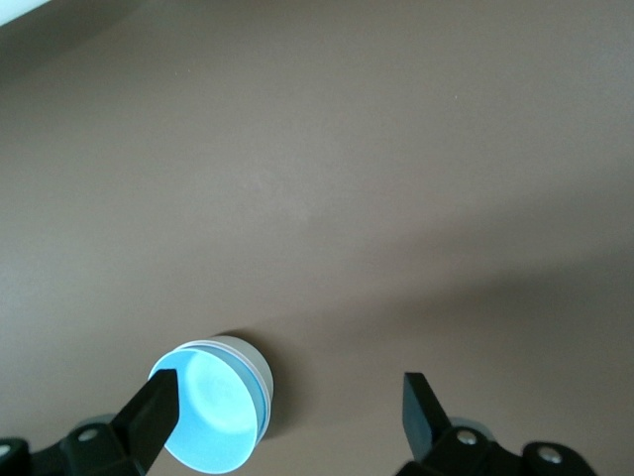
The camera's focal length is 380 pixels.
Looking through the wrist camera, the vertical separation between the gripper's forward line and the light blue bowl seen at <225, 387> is 12.1 cm down.
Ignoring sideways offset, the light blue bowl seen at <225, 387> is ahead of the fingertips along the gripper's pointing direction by 22.3 cm.
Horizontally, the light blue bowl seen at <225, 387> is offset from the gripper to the left.
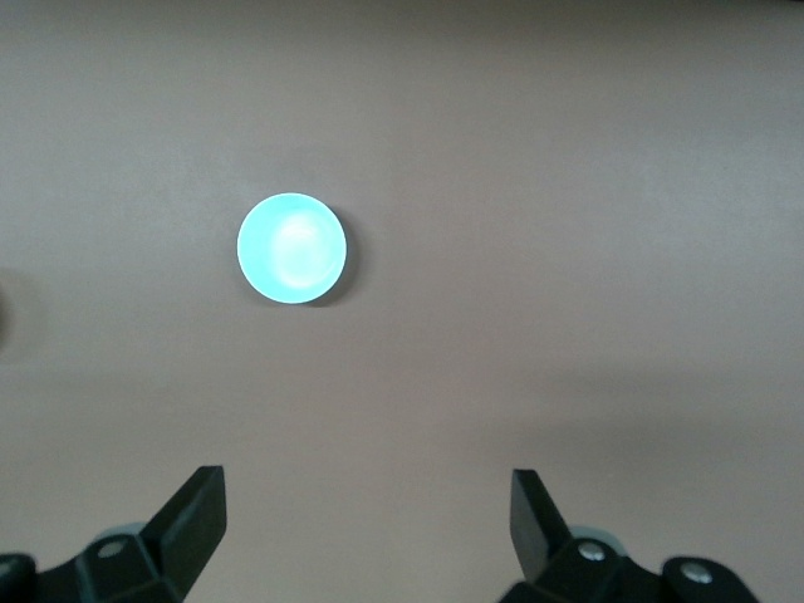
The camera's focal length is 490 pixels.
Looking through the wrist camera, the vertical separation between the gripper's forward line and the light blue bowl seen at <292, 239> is 8.7 cm up.
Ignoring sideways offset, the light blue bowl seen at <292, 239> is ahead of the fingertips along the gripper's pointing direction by 41.1 cm.
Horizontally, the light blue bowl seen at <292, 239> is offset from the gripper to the left.
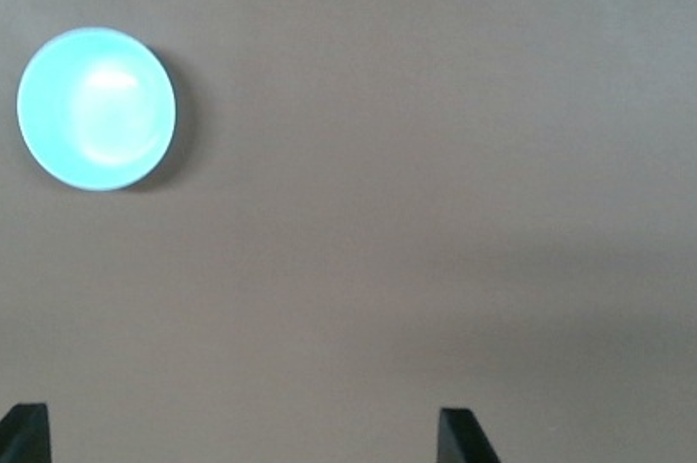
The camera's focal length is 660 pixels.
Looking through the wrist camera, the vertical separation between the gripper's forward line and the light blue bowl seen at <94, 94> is 8.8 cm up.
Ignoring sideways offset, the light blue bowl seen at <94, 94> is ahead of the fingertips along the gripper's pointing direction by 37.5 cm.
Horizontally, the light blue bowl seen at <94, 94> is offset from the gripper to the left.
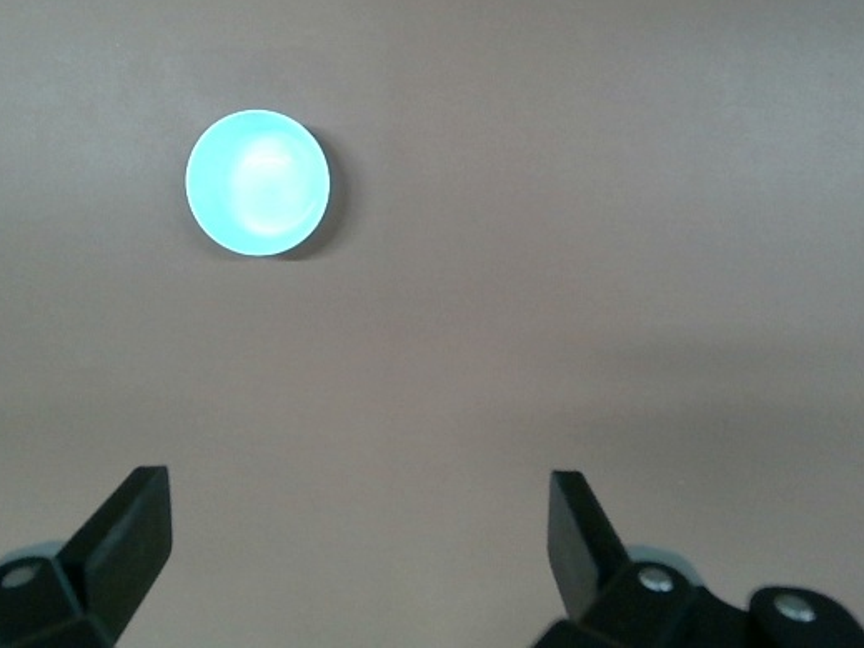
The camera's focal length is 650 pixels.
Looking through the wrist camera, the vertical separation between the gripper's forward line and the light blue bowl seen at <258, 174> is 8.0 cm up.
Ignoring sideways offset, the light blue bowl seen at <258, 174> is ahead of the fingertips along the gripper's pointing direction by 41.2 cm.
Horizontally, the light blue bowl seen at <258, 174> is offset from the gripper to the left.
